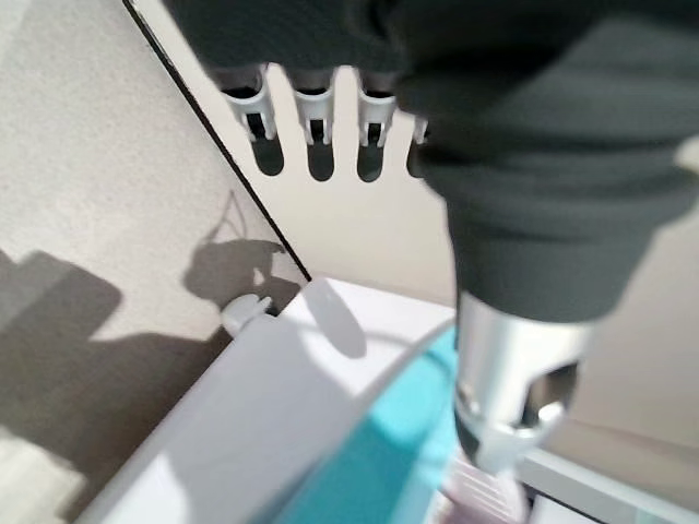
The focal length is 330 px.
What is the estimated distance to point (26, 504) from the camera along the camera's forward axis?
1.444 ft
